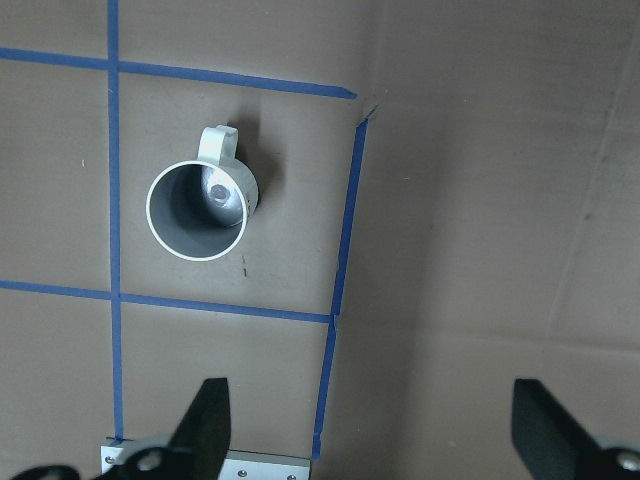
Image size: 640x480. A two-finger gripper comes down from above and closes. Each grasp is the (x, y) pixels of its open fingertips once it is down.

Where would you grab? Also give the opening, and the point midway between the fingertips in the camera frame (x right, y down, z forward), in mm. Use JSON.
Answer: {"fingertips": [[174, 141], [203, 183]], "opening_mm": 43, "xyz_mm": [-118, -66, 402]}

